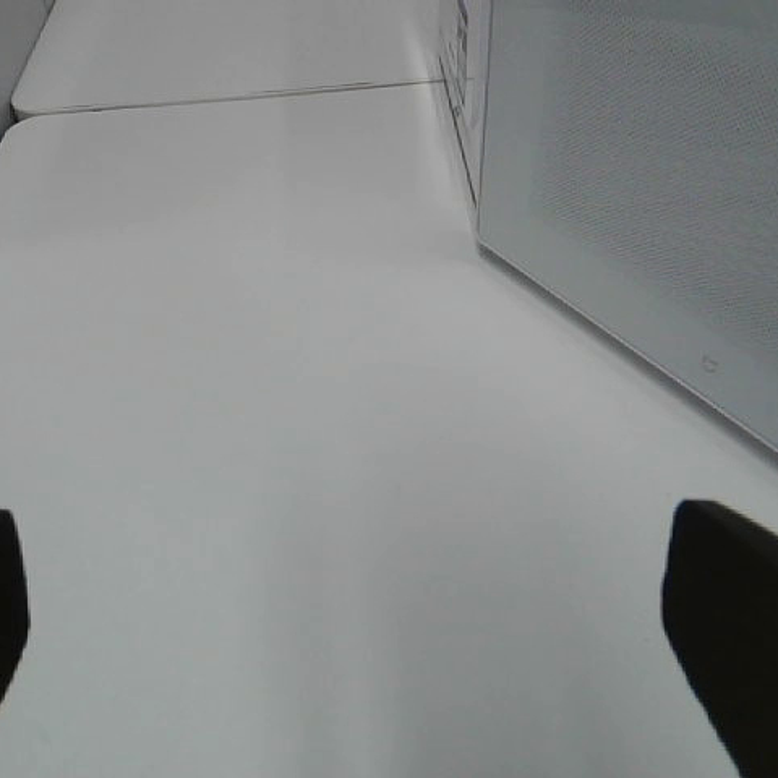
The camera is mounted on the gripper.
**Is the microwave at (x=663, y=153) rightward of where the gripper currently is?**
Yes.

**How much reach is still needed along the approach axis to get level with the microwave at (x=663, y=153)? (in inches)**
10.5 in.

